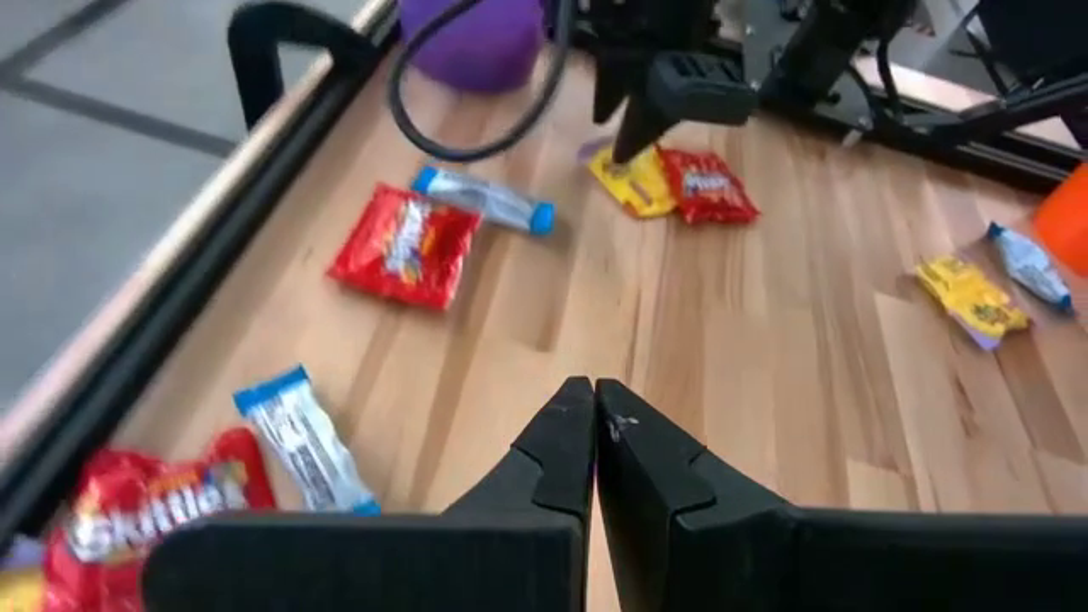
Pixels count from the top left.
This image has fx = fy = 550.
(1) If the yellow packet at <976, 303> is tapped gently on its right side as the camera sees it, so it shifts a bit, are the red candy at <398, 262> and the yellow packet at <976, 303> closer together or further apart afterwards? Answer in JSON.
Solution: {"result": "closer together"}
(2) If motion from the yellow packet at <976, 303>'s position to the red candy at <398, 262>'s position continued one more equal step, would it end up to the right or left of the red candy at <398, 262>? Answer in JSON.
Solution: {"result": "left"}
